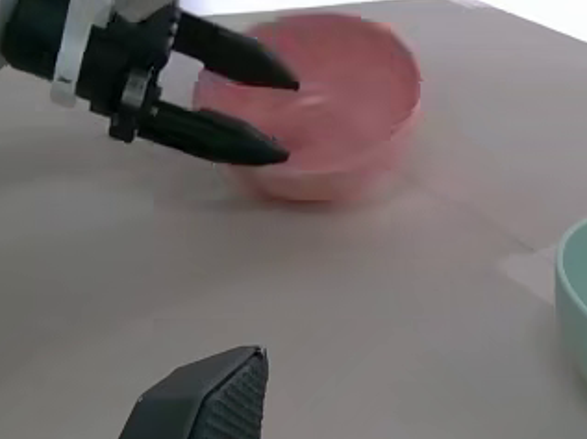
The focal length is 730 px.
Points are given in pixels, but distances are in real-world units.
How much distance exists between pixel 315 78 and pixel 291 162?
0.073m

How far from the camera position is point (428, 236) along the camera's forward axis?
397mm

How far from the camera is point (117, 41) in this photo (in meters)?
0.350

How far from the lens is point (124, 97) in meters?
0.357

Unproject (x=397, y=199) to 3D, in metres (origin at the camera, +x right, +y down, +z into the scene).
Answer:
(0.062, -0.012, 0.430)

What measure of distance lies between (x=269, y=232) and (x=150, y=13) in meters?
0.119

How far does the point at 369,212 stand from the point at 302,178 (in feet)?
0.141

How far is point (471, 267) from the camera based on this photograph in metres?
0.373

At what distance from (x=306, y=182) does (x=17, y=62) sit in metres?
0.152

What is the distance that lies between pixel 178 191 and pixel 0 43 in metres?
0.112

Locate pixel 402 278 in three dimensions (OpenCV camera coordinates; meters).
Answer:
(0.055, 0.030, 0.359)

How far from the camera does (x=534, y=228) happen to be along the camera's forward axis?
41.0cm

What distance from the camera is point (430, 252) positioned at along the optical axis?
382mm

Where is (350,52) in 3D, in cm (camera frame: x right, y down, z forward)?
(3.8, -10.5, 47.3)

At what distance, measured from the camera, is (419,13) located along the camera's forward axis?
85.3 cm

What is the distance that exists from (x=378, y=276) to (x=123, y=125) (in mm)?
142

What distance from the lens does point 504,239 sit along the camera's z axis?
1.305ft

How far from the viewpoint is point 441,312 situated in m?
0.337
